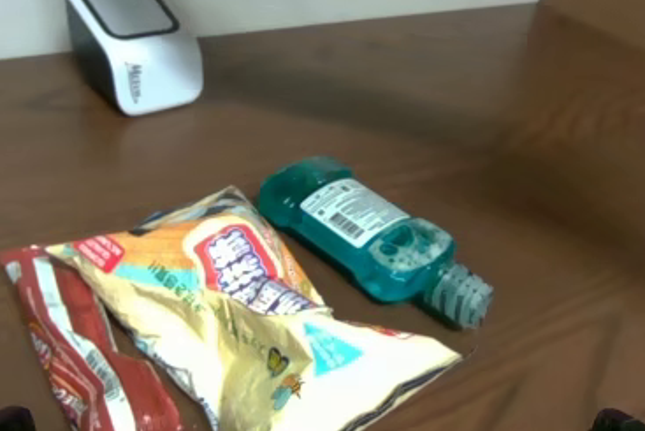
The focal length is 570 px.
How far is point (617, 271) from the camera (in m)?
0.443
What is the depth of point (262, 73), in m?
0.633
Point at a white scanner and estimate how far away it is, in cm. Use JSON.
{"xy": [136, 50], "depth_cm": 49.1}
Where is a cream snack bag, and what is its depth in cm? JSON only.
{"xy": [292, 375], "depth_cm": 24.5}
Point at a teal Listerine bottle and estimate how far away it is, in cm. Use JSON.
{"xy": [394, 252], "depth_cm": 36.4}
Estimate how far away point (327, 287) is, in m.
0.384
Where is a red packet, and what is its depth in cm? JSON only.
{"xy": [120, 410], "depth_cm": 25.6}
